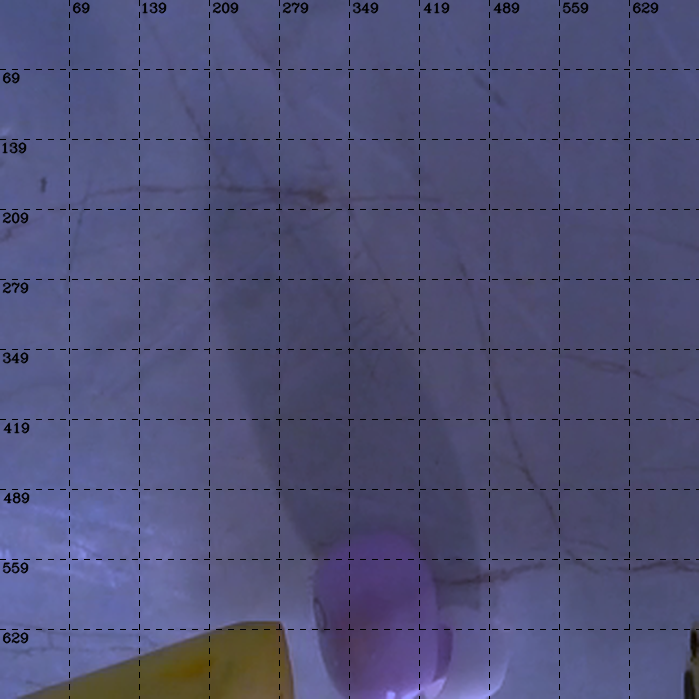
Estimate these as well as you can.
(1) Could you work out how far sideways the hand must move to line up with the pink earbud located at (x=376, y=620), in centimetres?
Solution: 1.3 cm to the left.
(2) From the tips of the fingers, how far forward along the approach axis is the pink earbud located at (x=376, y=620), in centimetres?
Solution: Approximately 0.6 cm.
